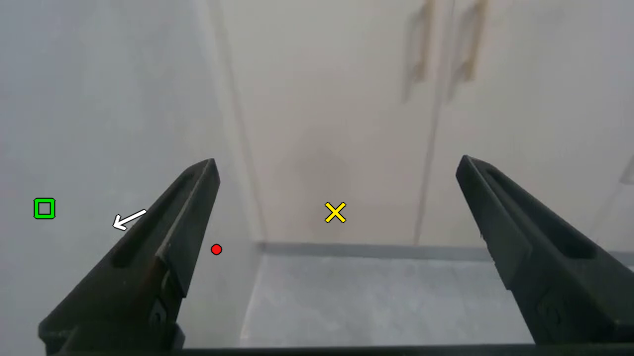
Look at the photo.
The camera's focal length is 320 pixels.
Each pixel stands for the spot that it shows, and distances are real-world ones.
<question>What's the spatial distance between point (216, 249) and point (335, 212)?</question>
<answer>30 centimetres.</answer>
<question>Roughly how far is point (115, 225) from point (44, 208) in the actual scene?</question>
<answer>10 centimetres.</answer>
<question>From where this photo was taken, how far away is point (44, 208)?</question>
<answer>32 centimetres.</answer>
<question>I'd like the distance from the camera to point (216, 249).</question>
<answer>69 centimetres.</answer>
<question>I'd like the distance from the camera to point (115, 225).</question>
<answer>41 centimetres.</answer>
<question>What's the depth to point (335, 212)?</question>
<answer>82 centimetres.</answer>
